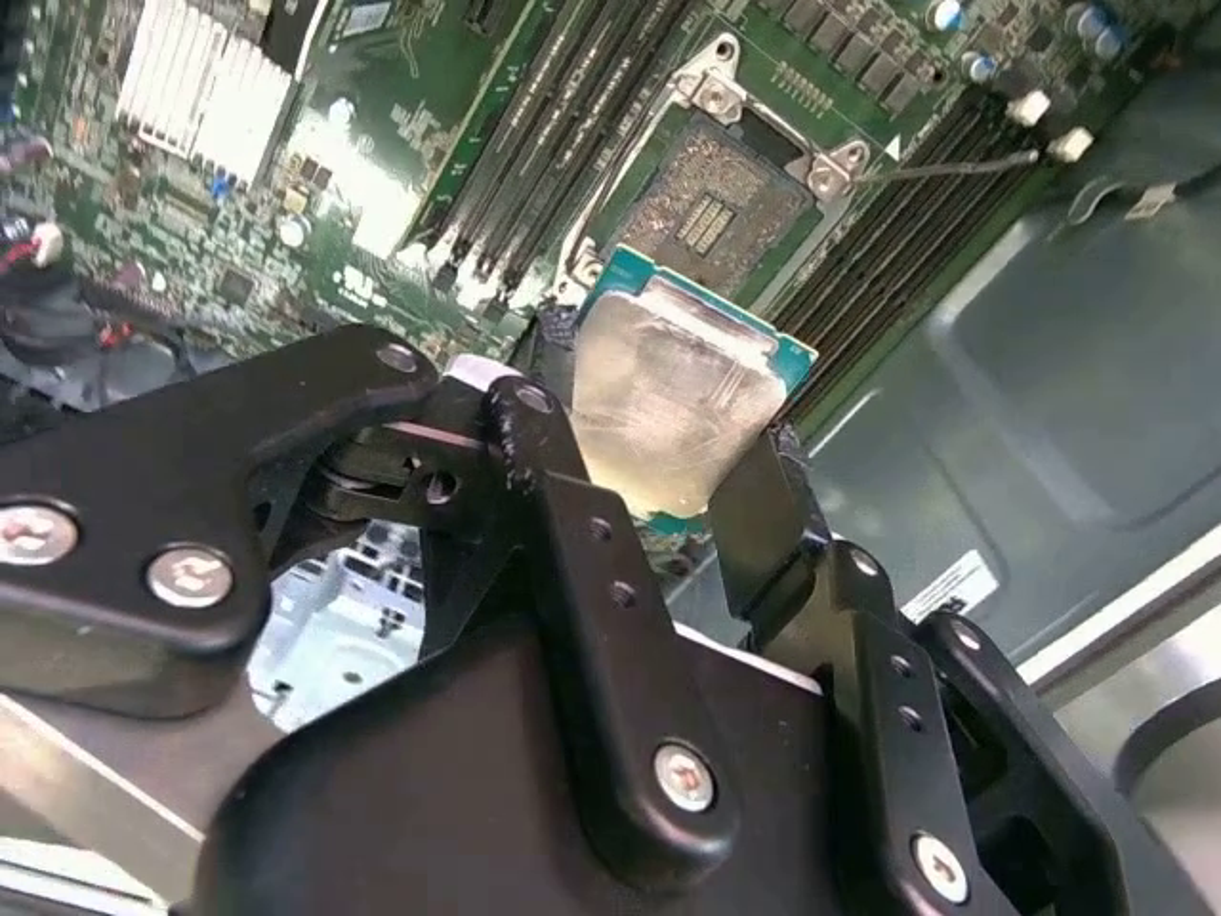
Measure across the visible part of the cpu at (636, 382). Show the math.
Actual span ≈ 4.1 cm
Endpoints: (572, 347), (749, 445)
Span in the image = sqrt((749 - 572)^2 + (445 - 347)^2) = 202 px
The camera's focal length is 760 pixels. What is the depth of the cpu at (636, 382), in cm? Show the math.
Depth = focal length * actual span / span in the image = 760 * 4.1 / 202 = 15.4 cm
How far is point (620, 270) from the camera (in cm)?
13.4
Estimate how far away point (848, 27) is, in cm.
22.9
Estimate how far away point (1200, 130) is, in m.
0.213
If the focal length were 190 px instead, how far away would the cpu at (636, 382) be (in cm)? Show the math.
Depth = focal length * actual span / span in the image = 190 * 4.1 / 202 = 3.9 cm
